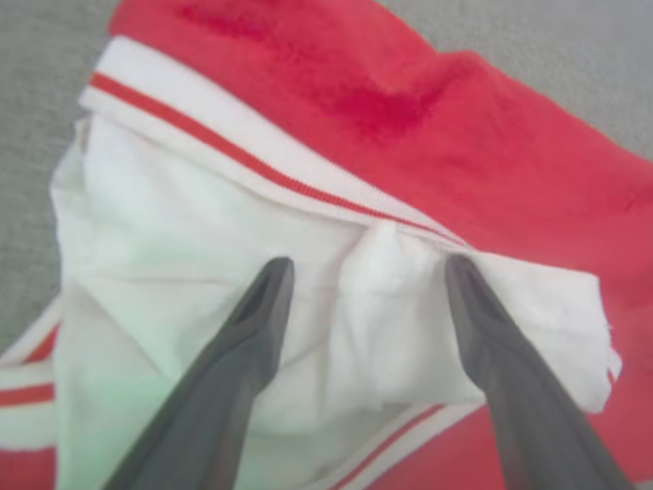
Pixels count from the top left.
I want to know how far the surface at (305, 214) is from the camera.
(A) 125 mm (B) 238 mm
(A)
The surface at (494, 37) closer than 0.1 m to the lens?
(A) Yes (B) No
(B)
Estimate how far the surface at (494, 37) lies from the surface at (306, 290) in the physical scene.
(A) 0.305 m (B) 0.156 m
(B)
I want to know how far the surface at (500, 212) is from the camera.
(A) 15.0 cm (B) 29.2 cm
(A)
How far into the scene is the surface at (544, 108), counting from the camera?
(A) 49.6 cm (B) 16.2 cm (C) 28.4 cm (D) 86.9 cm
(B)
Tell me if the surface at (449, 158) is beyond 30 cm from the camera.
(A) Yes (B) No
(B)
